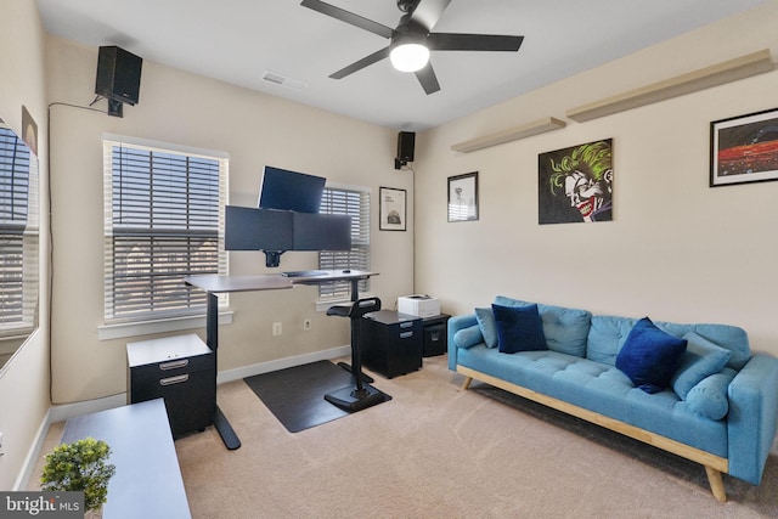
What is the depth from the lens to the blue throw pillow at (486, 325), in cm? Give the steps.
Edges: (483, 307), (490, 348)
Real size across the line of sight: about 36.3 cm
Size in pixels = sqrt((490 - 483)^2 + (348 - 307)^2) = 42 px
Focal length: about 360 px
Depth = focal length * real size / size in pixels = 360 * 36.3 / 42 = 311.1 cm
